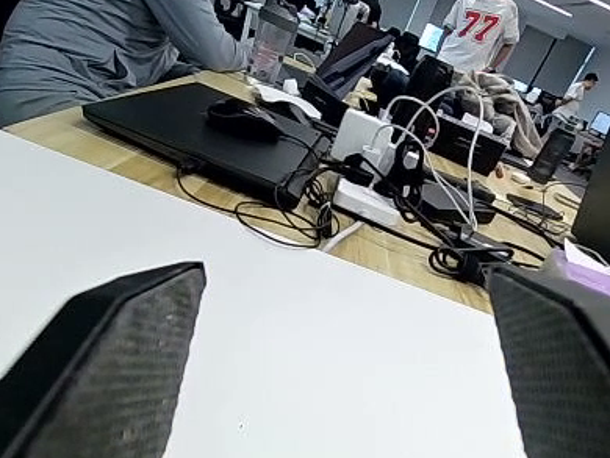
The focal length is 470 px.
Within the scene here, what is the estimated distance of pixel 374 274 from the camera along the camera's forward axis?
49.5cm

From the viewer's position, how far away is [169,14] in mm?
1075

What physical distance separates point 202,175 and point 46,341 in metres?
0.538

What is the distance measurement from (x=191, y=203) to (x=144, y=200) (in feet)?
0.147

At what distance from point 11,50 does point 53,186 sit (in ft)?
2.475

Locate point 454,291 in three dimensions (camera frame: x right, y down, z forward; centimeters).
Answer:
(18.0, 7.5, 55.3)

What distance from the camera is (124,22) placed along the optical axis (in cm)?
107.9

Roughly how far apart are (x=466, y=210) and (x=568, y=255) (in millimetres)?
230

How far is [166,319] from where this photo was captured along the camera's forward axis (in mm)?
84

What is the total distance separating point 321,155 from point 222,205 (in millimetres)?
287

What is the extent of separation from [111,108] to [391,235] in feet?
1.248

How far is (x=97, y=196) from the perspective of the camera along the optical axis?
0.445 metres

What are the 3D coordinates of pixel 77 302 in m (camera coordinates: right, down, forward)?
(-0.033, 0.011, 0.073)

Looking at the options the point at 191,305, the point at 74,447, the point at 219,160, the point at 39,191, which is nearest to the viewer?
the point at 74,447

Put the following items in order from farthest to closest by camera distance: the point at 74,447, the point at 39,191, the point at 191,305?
the point at 39,191
the point at 191,305
the point at 74,447

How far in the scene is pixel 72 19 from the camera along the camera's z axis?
1038 millimetres

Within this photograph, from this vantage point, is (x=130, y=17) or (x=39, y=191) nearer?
(x=39, y=191)

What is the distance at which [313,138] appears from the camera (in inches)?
33.26

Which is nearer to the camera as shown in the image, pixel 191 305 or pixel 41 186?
pixel 191 305

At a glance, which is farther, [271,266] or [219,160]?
[219,160]

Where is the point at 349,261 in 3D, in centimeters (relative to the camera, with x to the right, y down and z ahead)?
(5.0, 3.7, 52.9)

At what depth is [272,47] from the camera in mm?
1169

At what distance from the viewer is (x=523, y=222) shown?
36.43 inches
